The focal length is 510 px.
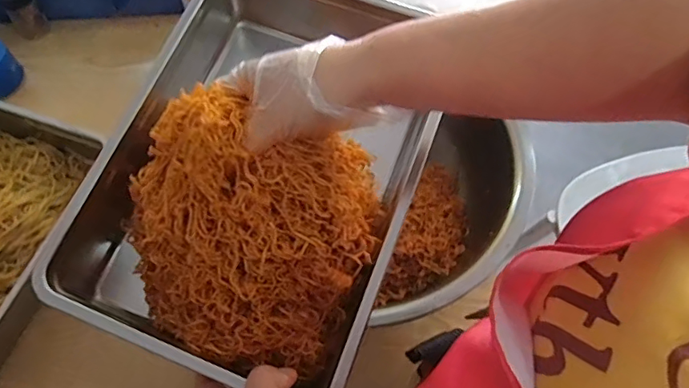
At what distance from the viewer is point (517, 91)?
31.8cm

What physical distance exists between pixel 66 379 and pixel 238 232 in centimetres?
34.8

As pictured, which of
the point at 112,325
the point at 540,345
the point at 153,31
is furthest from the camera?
the point at 153,31

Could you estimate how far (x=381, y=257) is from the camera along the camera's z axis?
0.408 meters

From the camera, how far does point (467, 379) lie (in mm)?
231

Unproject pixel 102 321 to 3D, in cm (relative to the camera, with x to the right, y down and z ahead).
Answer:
(-16.3, 8.6, 33.1)

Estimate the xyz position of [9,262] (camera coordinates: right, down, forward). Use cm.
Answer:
(-37.8, 7.8, 54.2)

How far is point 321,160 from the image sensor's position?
0.356m

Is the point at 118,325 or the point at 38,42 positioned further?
the point at 38,42

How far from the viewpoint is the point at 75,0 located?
74.6cm

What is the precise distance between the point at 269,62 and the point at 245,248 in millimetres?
121

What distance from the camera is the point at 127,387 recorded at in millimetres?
538

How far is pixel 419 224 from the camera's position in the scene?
0.596 m

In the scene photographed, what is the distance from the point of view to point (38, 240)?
0.553m

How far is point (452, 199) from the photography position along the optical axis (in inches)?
24.54

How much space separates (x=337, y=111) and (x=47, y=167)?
48.2 centimetres

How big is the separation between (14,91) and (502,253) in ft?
2.247

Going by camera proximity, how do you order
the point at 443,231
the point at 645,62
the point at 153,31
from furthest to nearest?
the point at 153,31 → the point at 443,231 → the point at 645,62

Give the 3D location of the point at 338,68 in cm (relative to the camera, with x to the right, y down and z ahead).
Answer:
(-0.5, -7.4, 30.6)

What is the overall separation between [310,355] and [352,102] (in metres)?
0.176

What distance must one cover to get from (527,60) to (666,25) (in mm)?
66

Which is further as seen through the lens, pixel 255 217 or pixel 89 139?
pixel 89 139
